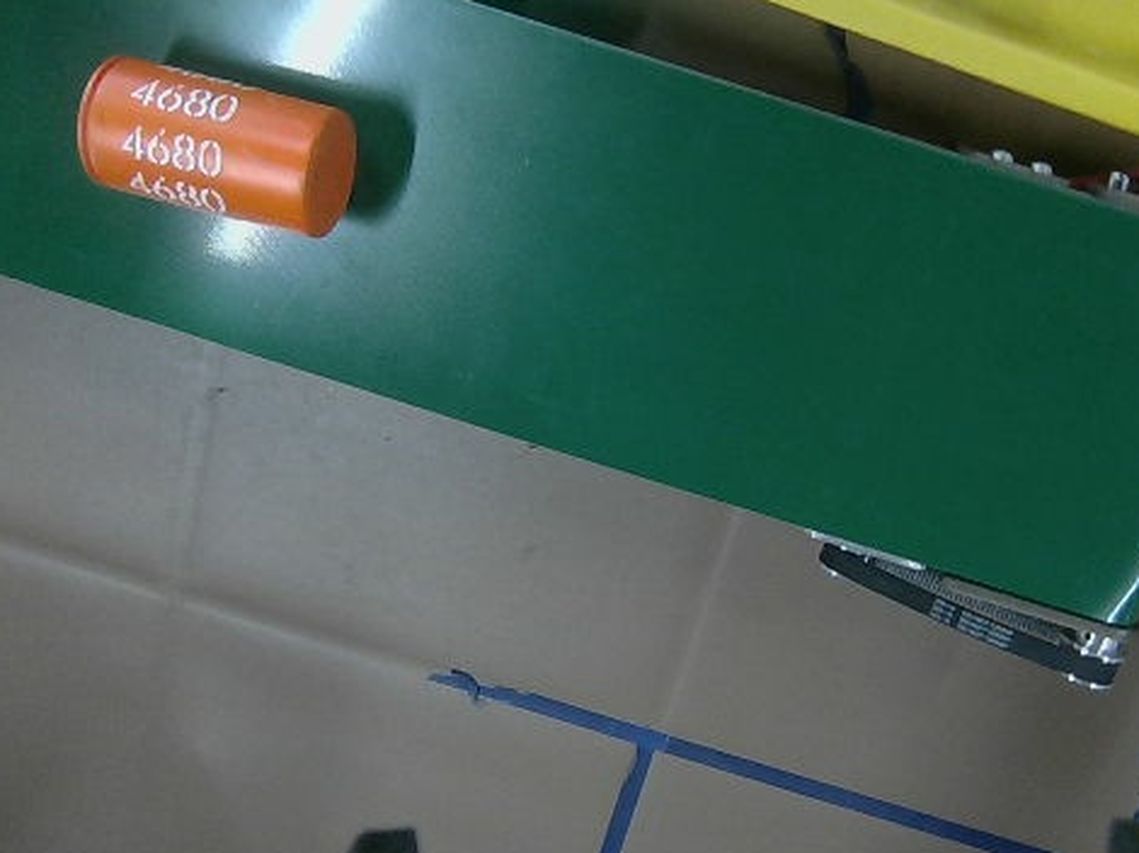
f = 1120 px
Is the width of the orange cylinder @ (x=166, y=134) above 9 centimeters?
No.
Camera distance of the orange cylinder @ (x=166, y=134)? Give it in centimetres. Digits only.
37.9
